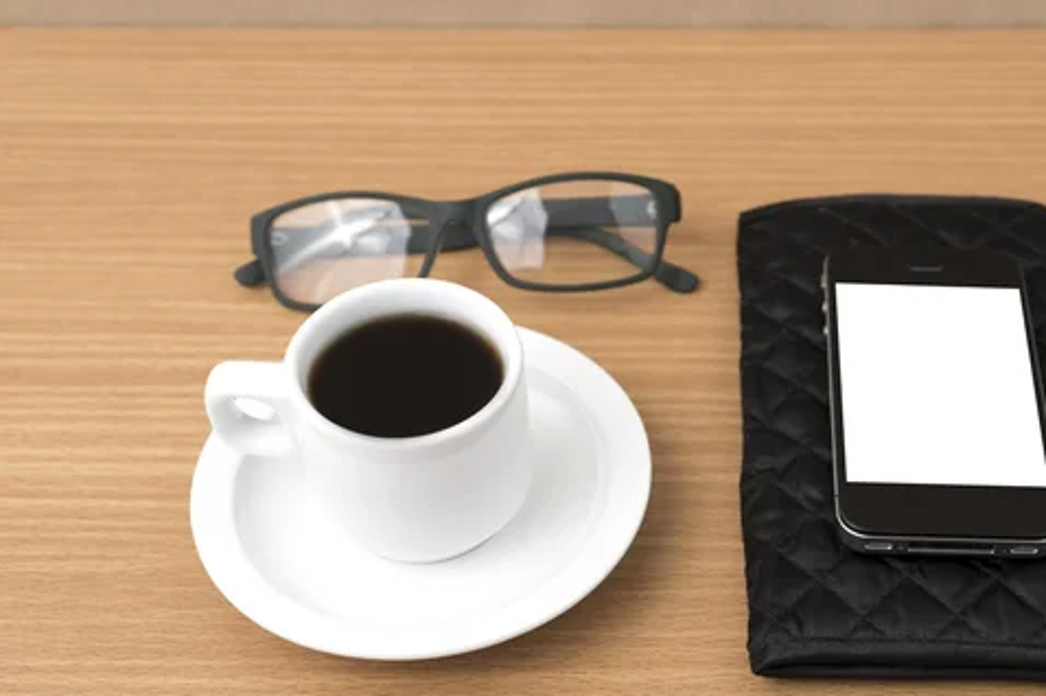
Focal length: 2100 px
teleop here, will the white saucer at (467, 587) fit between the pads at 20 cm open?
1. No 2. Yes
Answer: 2. Yes
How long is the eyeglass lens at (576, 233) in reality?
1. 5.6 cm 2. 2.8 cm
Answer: 1. 5.6 cm
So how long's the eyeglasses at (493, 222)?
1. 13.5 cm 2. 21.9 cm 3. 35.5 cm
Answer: 1. 13.5 cm
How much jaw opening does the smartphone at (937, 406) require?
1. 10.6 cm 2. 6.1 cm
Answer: 2. 6.1 cm
